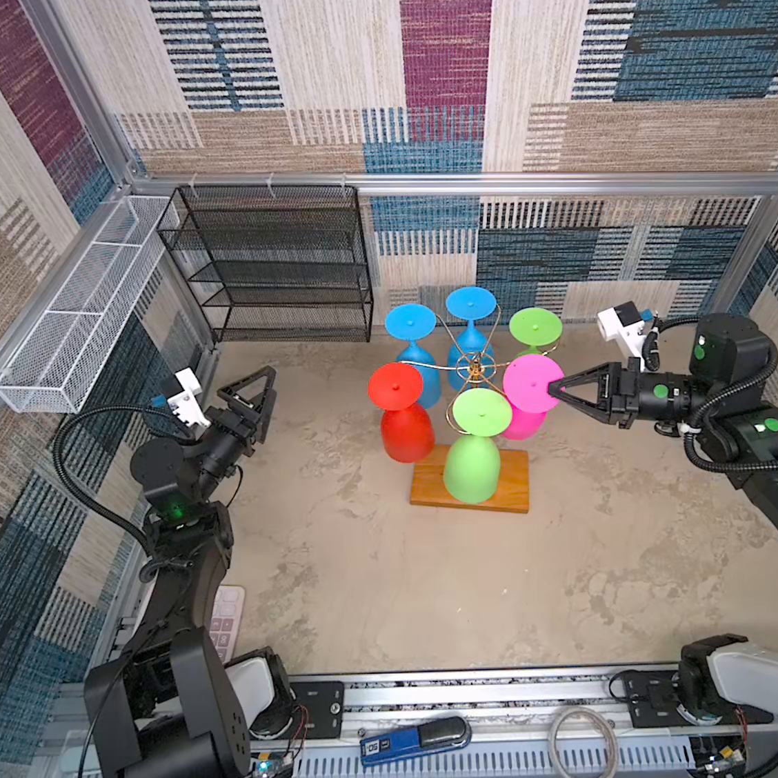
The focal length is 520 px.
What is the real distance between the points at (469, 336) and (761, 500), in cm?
45.9
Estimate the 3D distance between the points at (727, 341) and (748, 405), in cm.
8.3
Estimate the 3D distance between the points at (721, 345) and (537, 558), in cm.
50.2
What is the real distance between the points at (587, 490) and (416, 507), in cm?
31.8
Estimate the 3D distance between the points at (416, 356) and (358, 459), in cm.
30.6
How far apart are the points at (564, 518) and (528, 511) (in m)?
0.065
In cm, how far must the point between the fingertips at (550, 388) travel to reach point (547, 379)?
1.2
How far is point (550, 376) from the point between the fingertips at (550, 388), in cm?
1.5
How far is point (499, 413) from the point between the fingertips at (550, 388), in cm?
7.1
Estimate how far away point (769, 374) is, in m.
0.520
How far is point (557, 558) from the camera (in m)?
0.884
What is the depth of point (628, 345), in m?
0.616
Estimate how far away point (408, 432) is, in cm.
76.1
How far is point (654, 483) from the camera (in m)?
0.973
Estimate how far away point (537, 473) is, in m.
0.986
